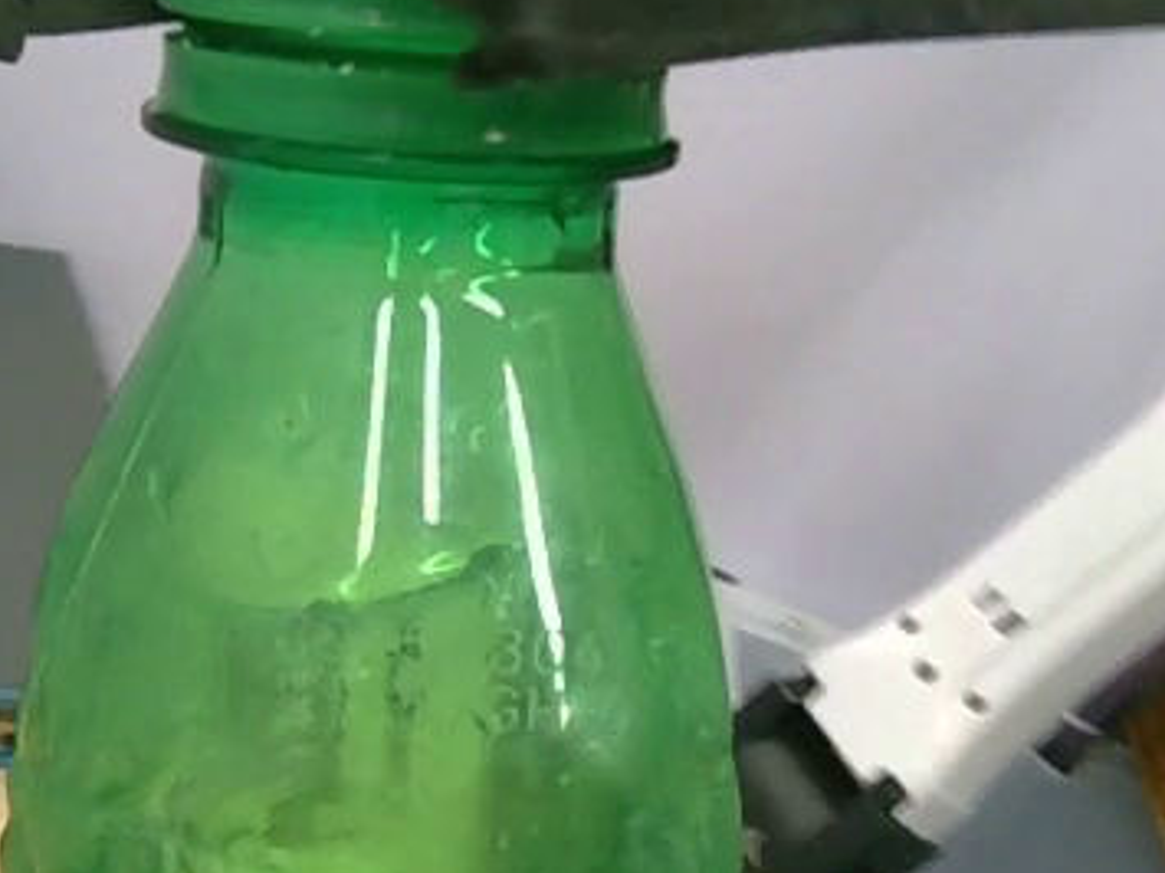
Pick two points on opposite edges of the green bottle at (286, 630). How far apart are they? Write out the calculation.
Actual span ≈ 4.3 cm
Opposite edges: (37, 630), (717, 630)
Span in the image = 717 - 37 = 680 px
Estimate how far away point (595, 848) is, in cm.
8.4
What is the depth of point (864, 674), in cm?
46.6
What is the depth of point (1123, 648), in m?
0.440
